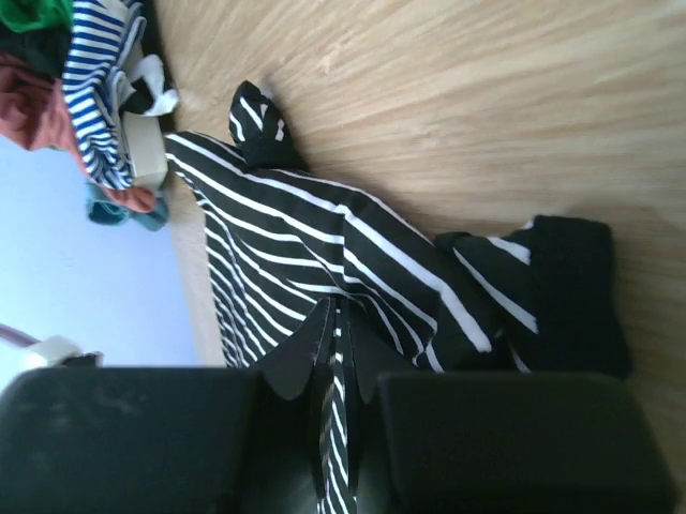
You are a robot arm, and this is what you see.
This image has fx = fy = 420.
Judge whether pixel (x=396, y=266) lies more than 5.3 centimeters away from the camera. yes
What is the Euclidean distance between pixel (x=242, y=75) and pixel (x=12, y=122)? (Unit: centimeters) 31
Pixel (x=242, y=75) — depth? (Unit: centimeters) 21
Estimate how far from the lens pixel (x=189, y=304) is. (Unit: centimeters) 70
